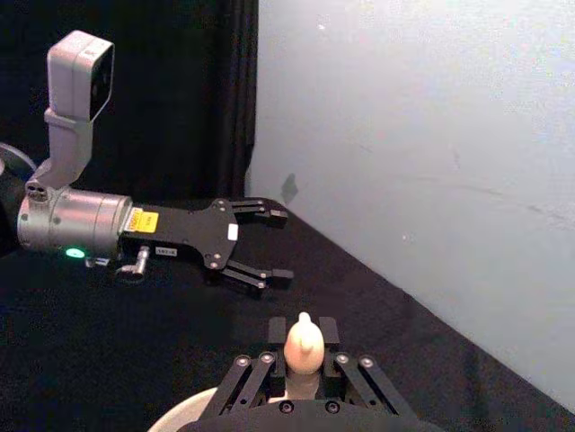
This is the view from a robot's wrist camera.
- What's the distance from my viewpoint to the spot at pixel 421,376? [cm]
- about 36.0 cm
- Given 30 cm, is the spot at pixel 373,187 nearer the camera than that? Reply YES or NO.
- NO
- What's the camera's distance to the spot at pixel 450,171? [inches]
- about 17.5 in
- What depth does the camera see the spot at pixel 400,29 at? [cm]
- about 49.5 cm
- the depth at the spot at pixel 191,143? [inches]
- about 36.2 in
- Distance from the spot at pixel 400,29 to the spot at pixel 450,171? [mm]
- about 218 mm
